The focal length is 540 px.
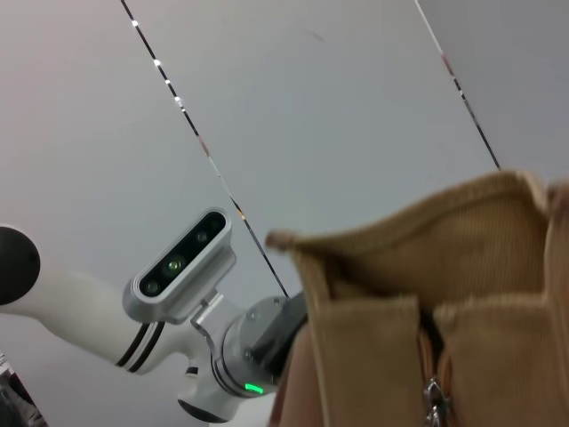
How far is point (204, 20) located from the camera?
2.716 feet

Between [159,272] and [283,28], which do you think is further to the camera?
[283,28]

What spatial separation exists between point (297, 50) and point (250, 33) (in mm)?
78

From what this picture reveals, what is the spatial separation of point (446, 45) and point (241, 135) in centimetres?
36.3

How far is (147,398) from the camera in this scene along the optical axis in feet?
2.718

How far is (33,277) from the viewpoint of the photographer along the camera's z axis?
16.64 inches

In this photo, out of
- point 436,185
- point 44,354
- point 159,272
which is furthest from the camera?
point 436,185

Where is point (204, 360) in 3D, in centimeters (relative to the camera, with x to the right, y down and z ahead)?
(-7.3, 12.5, 46.2)

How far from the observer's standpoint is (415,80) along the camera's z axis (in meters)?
0.891

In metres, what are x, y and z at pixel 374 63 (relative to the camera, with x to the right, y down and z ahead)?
(0.137, -0.245, 0.877)

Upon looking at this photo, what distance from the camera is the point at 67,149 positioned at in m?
0.799

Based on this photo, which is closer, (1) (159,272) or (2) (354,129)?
(1) (159,272)

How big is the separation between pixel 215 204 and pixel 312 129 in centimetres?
19.6

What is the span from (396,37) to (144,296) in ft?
2.239

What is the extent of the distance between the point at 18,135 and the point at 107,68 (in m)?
0.161

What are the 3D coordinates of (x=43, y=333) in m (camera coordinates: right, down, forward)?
(-0.363, 0.174, 0.798)

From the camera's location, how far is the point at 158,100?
821mm

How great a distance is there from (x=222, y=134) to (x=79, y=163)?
0.706 feet

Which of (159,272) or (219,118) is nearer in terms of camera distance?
(159,272)

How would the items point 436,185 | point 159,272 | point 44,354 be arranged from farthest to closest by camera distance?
1. point 436,185
2. point 44,354
3. point 159,272

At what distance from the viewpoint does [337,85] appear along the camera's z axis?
0.869 meters

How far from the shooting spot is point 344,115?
0.873m

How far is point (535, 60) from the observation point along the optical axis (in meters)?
0.763
